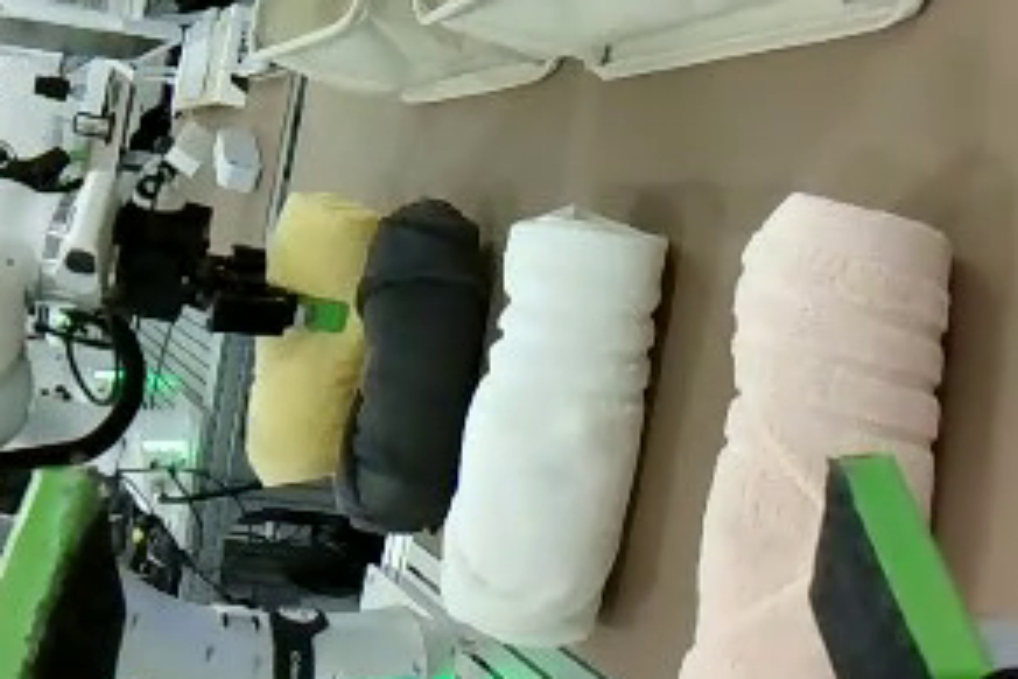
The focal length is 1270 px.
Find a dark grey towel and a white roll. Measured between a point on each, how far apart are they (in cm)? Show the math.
Dark grey towel: pixel (425, 292), depth ≈ 77.8 cm
White roll: pixel (554, 418), depth ≈ 58.6 cm
Gap across the image ≈ 8.1 cm
Depth gap = 77.8 - 58.6 = 19.2 cm
Straight-line distance = sqrt(gap across the image^2 + depth gap^2) = sqrt(8.1^2 + 19.2^2) = 20.8 cm
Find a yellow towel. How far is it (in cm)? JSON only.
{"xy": [306, 372], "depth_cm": 90.7}
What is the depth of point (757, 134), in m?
0.589
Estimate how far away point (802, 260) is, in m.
0.440
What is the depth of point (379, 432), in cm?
77.4
